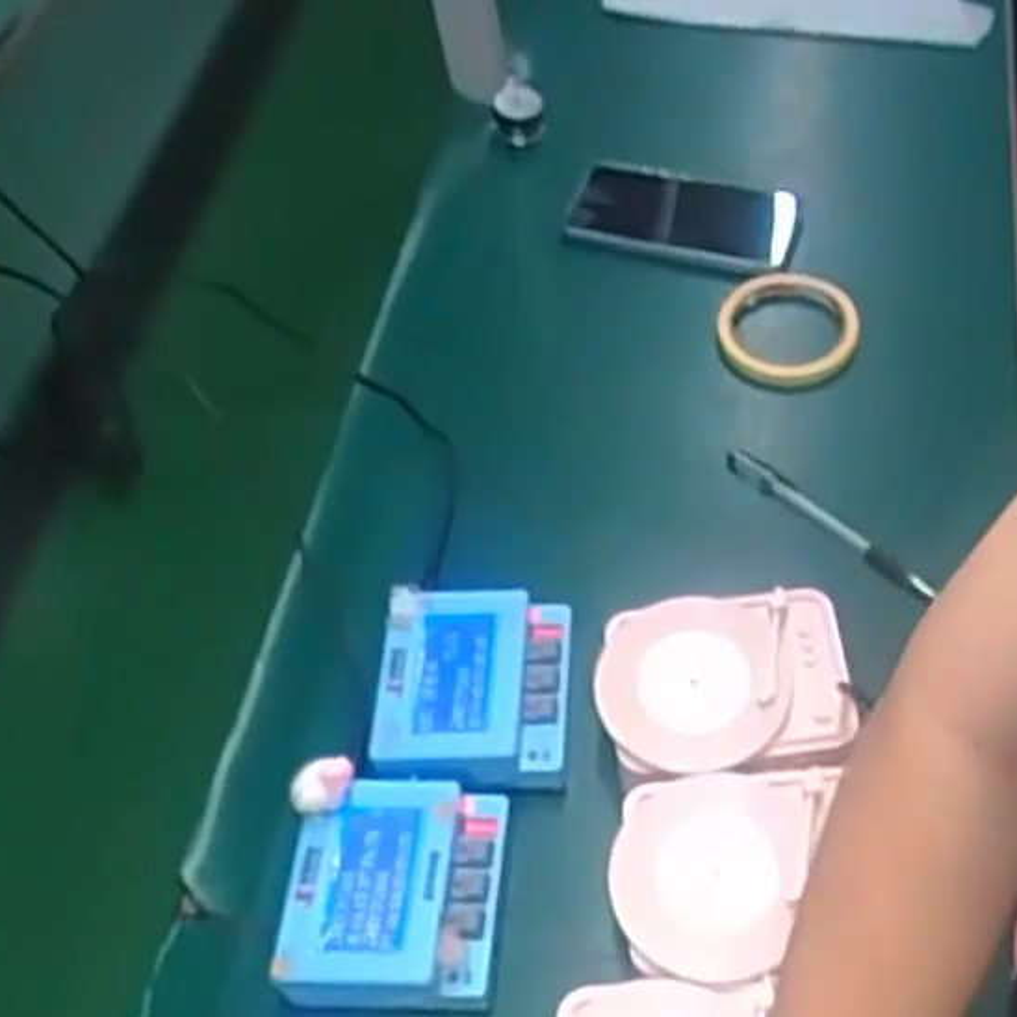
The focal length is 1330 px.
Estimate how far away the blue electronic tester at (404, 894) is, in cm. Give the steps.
Edge pixels: (284, 897), (500, 897)
Real span ≈ 10.7 cm
Span in pixels = 500 − 284 = 216 px
Distance from the camera = focal length × real span / span in pixels = 1330 × 10.7 / 216 = 65.9 cm
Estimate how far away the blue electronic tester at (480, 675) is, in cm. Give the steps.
Edge pixels: (376, 687), (568, 687)
Real span ≈ 10.4 cm
Span in pixels = 568 − 376 = 192 px
Distance from the camera = focal length × real span / span in pixels = 1330 × 10.4 / 192 = 72.0 cm
